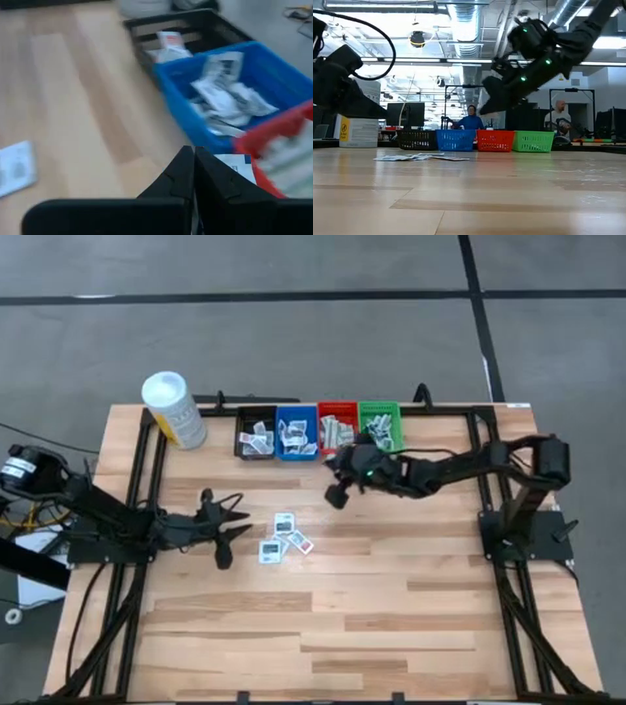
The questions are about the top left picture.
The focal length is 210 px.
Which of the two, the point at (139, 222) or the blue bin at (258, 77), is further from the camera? The blue bin at (258, 77).
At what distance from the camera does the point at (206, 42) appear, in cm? 35.2 cm.
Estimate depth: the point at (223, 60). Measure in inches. 9.8 in.
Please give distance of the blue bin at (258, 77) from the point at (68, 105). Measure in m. 0.242 m.
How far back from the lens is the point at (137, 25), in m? 0.297 m.
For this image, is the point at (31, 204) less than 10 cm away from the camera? No.
